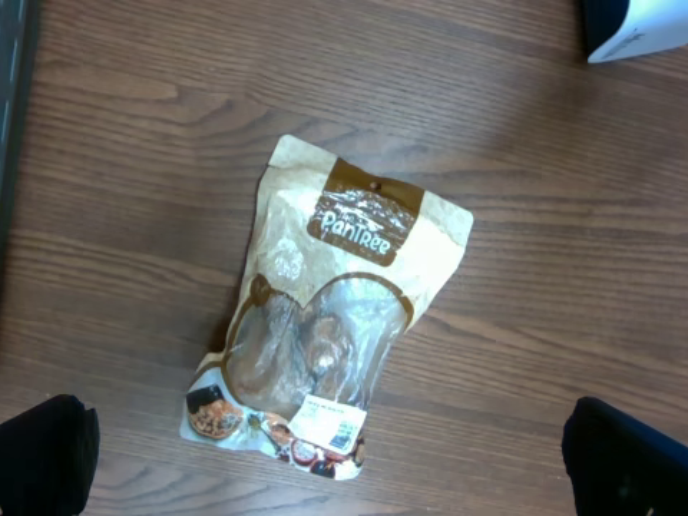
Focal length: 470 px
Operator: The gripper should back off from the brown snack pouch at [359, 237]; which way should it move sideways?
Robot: left
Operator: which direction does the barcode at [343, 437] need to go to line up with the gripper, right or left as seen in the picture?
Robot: left
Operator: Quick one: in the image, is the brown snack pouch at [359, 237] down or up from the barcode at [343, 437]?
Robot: up
